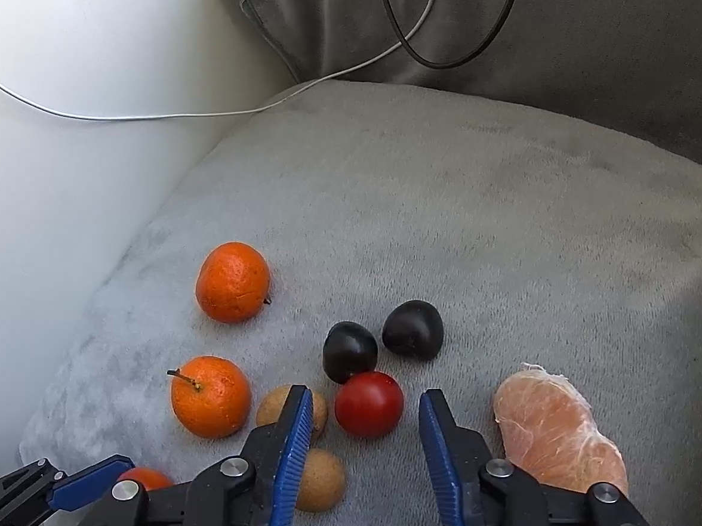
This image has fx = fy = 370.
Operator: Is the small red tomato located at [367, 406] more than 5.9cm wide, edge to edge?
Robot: No
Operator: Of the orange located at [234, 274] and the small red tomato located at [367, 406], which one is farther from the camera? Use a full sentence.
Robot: Seen from the camera, of the small red tomato located at [367, 406] and the orange located at [234, 274] the further one is the orange.
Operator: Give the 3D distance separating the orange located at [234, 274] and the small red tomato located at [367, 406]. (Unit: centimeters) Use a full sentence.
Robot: In the real scene, the orange located at [234, 274] and the small red tomato located at [367, 406] are separated by 8.9cm, point to point.
